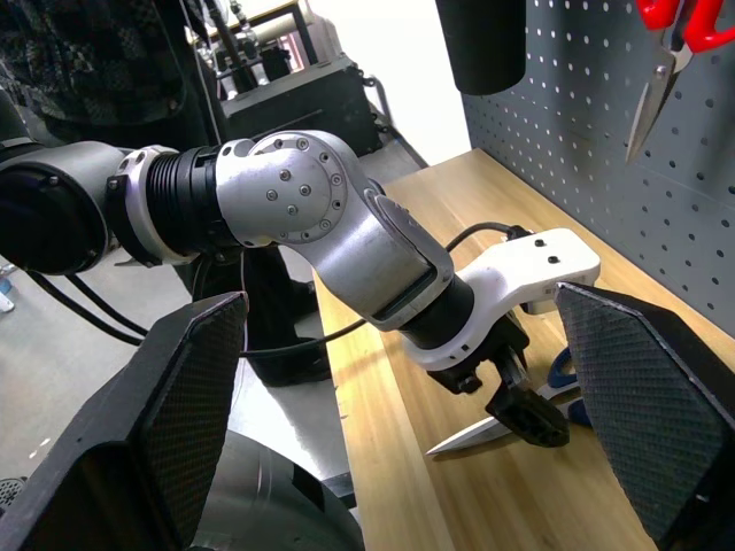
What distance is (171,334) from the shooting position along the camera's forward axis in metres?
0.075

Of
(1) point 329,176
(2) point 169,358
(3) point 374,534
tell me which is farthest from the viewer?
(3) point 374,534

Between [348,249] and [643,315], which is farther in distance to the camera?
[348,249]

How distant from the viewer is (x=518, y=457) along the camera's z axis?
0.973 feet

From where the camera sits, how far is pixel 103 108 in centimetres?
73.8

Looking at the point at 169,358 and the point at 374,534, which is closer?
the point at 169,358

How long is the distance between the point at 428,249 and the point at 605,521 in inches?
7.24

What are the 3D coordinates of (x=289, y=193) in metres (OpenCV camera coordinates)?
(-0.035, -0.040, 0.220)

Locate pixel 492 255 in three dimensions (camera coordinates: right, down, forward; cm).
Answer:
(7.7, -1.2, 26.8)

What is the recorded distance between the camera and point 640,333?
2.88 inches

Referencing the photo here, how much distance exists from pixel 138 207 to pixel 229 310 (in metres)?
0.167

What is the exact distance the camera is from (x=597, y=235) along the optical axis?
1.494 feet

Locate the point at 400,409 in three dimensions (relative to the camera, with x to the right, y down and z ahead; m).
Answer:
(0.030, 0.104, 0.354)

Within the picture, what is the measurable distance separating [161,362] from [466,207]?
21.23 inches

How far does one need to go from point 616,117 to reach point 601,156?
0.047 meters

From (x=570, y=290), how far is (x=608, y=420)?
0.028m

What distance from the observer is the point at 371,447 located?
1.092 ft

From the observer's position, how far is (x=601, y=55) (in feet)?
1.145

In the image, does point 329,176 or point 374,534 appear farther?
point 374,534

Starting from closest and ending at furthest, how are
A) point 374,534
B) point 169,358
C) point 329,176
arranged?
point 169,358, point 329,176, point 374,534

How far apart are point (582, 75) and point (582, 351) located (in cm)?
37.2

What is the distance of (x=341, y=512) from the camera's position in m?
0.513

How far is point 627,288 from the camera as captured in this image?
380 mm
